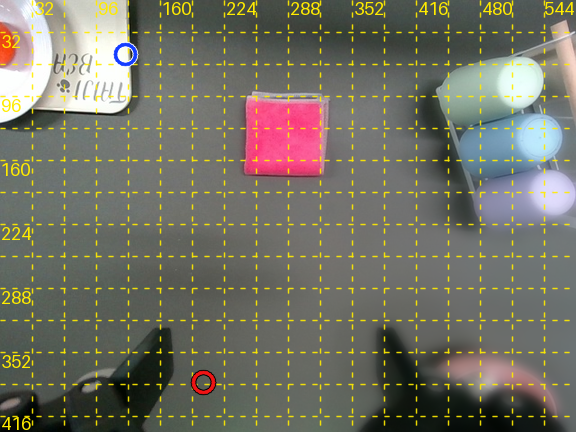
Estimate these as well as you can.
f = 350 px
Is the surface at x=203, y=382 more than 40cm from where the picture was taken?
Yep
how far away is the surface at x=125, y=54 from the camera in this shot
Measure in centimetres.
Around 51.5cm
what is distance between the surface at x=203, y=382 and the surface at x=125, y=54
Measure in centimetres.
Around 55.6cm
